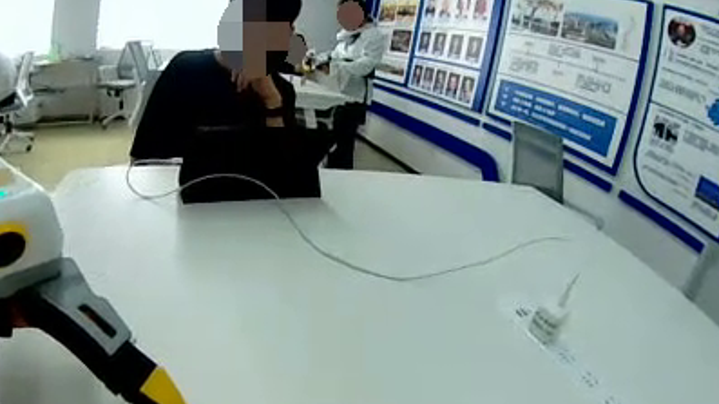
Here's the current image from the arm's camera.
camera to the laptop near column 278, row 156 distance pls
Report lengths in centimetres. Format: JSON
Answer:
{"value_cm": 56.1}
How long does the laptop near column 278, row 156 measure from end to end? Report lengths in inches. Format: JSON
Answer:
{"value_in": 8.2}
